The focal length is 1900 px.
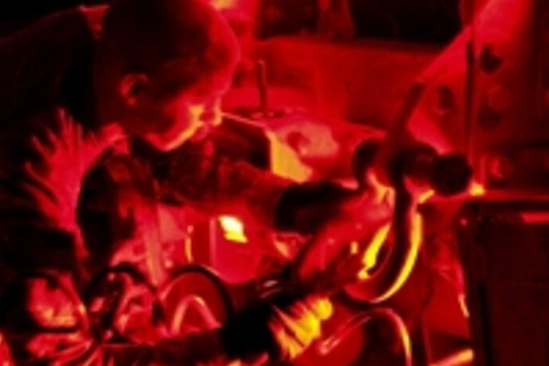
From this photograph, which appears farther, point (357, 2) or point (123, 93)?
point (357, 2)

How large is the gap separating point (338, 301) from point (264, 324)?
65 cm

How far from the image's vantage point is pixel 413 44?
4933 millimetres

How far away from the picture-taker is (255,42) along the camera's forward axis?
17.1 ft

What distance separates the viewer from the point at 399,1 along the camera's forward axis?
535 centimetres

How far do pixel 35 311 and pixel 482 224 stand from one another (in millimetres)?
931

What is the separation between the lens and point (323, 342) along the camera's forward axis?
4.47m

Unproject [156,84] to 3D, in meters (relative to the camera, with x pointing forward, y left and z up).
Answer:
(3.97, 0.25, 0.21)

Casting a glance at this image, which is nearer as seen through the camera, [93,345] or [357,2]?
[93,345]

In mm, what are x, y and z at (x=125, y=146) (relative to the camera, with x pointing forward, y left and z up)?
(4503, 353, 86)

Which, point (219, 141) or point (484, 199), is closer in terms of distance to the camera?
point (484, 199)

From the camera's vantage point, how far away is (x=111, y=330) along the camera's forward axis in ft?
13.3

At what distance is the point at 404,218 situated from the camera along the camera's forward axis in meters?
4.15

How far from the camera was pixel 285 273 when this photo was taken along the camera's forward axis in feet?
13.9

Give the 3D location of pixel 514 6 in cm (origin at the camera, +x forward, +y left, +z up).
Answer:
(405, -51, 37)

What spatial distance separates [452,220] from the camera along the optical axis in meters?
4.39

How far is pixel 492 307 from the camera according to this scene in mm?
3955

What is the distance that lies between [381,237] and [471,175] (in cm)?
35

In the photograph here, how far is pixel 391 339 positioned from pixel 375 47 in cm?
75

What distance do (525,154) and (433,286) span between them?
1.81ft

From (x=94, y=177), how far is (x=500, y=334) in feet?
3.77
